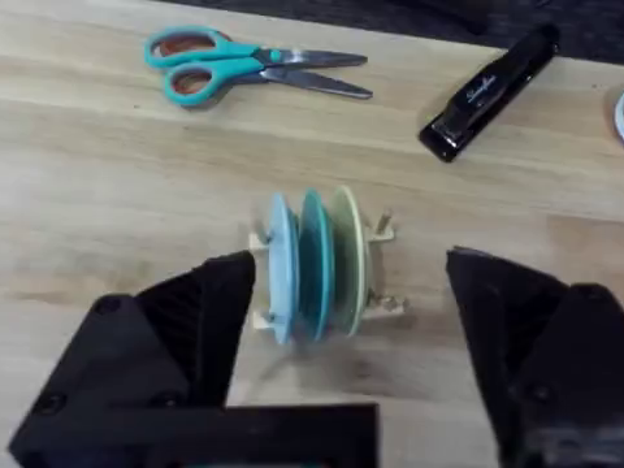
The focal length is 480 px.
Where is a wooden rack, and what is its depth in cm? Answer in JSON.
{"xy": [384, 233], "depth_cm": 42.9}
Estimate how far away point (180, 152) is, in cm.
44.4
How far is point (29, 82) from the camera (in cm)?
45.2
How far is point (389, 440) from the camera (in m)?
0.390
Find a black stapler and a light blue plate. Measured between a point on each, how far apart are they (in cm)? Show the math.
Black stapler: at (490, 90), depth ≈ 41.8 cm
Light blue plate: at (280, 265), depth ≈ 31.1 cm
Offset in the image plane ≈ 22.4 cm
Depth offset = 41.8 - 31.1 = 10.7 cm
Straight-line distance = √(offset in the image plane² + depth offset²) = √(22.4² + 10.7²) = 24.8 cm
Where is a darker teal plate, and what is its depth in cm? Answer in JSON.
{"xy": [313, 260], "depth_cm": 31.7}
